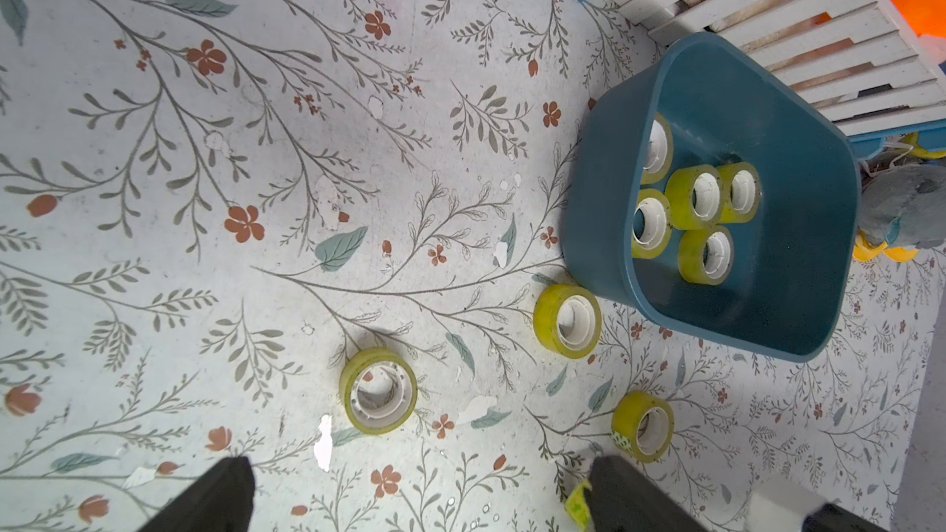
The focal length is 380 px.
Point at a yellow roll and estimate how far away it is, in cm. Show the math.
Position in the image: (567, 319)
Edge pixels: (534, 308), (600, 331)
Size in the image = sqrt((600 - 534)^2 + (331 - 308)^2) = 70 px
Actual size: about 5.3 cm
Depth = focal length * actual size / size in the image = 380 * 5.3 / 70 = 28.8 cm
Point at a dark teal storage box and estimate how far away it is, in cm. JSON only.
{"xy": [727, 107], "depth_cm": 28.0}
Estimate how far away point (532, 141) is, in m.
0.261
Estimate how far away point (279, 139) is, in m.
0.198
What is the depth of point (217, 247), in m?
0.190
